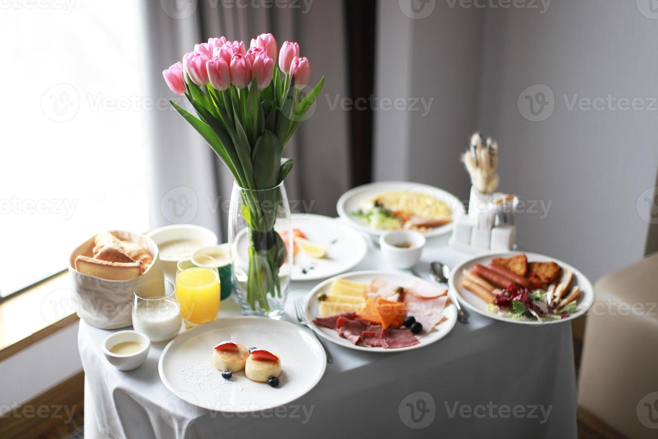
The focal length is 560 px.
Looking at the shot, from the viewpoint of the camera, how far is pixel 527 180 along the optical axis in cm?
286

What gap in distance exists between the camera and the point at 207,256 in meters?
1.52

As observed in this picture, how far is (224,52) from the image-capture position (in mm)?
1166

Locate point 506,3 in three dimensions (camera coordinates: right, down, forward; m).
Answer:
(0.87, -1.06, 2.76)

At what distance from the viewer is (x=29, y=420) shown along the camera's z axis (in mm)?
2100

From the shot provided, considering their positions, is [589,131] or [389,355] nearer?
[389,355]

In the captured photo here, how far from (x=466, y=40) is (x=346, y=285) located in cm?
188

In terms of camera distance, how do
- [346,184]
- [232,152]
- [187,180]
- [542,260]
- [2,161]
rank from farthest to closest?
[346,184]
[187,180]
[2,161]
[542,260]
[232,152]

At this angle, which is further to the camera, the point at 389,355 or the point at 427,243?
the point at 427,243

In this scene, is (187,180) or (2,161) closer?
(2,161)

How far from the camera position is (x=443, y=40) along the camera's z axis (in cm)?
282

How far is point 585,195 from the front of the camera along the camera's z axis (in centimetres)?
260

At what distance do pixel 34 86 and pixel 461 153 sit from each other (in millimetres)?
2092

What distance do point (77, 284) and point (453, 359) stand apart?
3.01 ft

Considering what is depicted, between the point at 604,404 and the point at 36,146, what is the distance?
2377 mm

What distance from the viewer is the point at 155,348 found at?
133 cm

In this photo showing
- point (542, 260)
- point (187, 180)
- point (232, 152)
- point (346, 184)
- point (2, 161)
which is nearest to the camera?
point (232, 152)

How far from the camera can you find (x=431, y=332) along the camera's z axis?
1377 mm

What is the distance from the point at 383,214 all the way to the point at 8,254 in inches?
57.7

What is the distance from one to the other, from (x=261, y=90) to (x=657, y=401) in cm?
170

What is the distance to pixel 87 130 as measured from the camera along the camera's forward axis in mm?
2340

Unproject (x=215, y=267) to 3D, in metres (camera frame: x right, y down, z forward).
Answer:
(-0.29, 0.12, 1.46)

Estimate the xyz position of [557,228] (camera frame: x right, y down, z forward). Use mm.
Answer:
(1123, 43, 2766)
